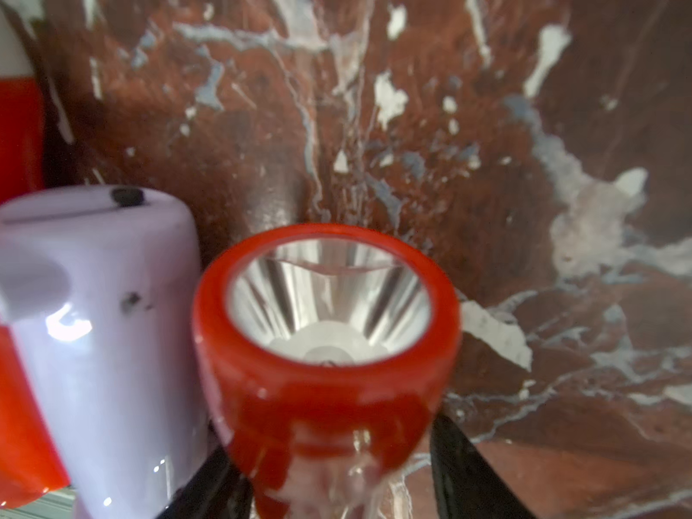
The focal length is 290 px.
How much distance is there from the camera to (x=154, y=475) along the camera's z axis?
0.077 metres

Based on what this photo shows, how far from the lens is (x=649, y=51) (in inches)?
2.00

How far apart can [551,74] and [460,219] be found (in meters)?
0.029

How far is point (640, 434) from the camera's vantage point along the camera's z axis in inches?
3.37

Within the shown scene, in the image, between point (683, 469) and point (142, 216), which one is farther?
point (683, 469)

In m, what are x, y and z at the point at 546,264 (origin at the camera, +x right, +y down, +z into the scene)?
(0.047, 0.001, 0.069)

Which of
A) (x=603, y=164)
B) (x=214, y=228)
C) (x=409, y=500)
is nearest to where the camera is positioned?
(x=603, y=164)

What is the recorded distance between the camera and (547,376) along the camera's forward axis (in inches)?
3.24

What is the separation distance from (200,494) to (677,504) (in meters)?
0.144

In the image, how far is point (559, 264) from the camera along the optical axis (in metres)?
0.069

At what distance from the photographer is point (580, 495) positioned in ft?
0.330

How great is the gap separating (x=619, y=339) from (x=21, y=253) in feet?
0.416

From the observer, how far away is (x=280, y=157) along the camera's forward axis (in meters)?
0.068

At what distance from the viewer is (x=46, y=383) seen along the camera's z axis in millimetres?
60

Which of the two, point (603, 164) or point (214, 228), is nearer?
point (603, 164)

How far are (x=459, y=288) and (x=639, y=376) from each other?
0.172 ft

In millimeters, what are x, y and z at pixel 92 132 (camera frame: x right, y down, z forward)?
(-64, -30, 73)

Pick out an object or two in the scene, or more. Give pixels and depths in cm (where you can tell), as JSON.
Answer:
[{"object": "red flashlight", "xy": [322, 405]}, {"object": "lilac flashlight", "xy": [116, 337], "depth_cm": 5.9}]
